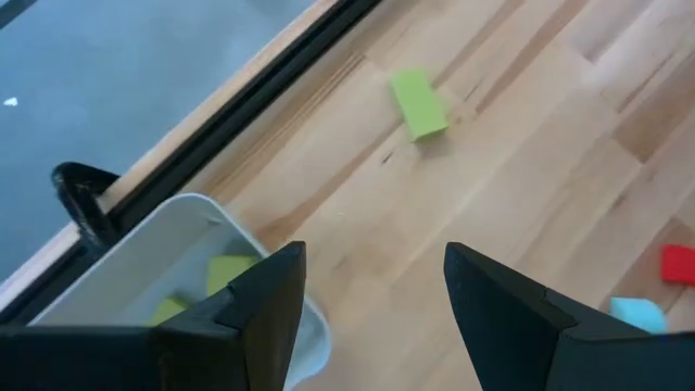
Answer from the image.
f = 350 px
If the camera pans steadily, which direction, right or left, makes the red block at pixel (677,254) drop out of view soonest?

Left

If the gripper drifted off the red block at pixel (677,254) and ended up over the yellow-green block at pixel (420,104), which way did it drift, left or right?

Left

